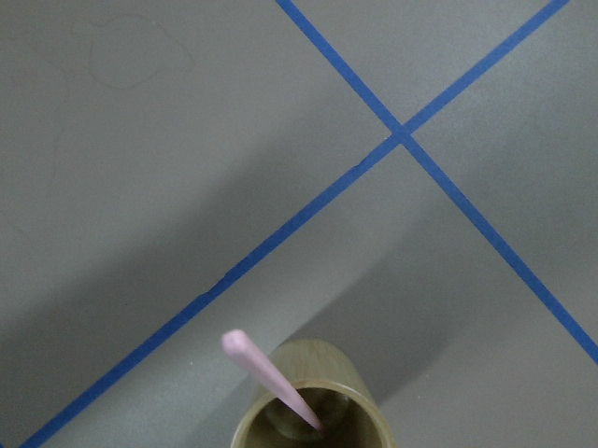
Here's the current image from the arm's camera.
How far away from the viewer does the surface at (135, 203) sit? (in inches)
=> 13.6 inches.
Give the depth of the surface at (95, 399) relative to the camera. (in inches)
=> 13.0 inches.
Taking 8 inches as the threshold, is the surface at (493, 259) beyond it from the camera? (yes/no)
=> Yes.
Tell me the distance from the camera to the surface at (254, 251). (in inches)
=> 13.5 inches.
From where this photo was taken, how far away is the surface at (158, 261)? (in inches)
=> 13.4 inches.
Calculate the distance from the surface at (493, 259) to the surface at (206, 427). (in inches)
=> 10.2 inches.
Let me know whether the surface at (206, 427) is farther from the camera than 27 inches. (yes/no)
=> No.
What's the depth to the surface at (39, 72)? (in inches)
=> 13.9 inches.
